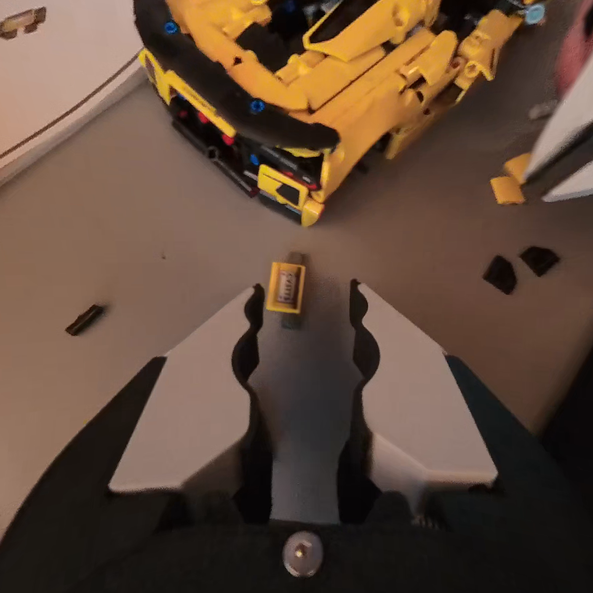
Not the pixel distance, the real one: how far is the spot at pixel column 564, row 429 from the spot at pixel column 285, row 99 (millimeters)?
192mm
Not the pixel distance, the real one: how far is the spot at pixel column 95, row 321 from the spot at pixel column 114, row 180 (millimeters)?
75mm
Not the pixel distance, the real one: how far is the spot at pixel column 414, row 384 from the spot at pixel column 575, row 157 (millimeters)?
227mm
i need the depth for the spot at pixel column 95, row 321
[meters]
0.160m
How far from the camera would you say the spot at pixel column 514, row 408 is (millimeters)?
159mm
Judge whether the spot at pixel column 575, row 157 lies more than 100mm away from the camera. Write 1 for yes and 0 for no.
1
